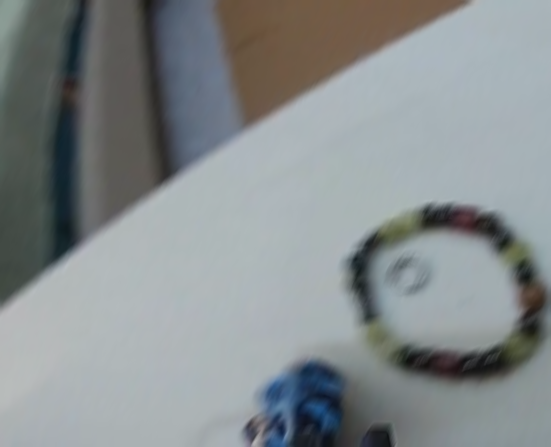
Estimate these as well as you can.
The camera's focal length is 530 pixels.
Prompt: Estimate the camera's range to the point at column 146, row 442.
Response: around 20.2 cm

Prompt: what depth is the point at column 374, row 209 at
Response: around 19.1 cm

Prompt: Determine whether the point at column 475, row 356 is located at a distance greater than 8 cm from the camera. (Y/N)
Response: Y

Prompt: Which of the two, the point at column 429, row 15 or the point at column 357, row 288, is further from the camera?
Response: the point at column 429, row 15

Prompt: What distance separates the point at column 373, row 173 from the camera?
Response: around 19.8 cm

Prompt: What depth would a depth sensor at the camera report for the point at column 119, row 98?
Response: around 85.3 cm

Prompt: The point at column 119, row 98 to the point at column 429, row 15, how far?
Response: around 53.6 cm

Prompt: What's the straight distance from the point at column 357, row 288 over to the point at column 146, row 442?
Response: around 10.9 cm

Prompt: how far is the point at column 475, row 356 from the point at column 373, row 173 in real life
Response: around 8.2 cm

